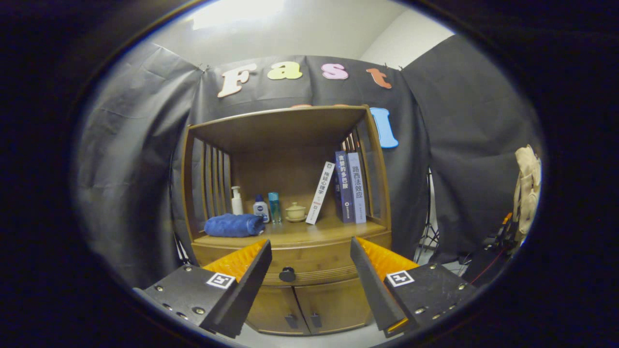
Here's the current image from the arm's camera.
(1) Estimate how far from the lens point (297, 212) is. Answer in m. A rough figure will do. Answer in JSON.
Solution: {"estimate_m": 0.59}
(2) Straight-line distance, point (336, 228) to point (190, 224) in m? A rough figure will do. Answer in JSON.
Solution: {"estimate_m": 0.42}
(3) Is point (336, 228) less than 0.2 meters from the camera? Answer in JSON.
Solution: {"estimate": false}
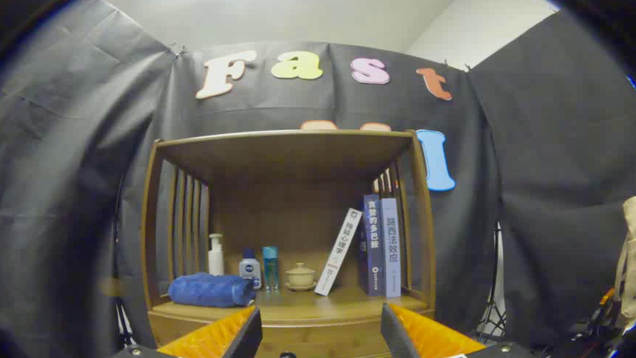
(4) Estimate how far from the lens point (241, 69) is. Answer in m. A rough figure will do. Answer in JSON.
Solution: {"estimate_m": 1.02}
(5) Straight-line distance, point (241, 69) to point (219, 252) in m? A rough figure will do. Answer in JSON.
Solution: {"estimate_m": 0.95}
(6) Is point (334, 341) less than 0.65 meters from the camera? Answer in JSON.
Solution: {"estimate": true}
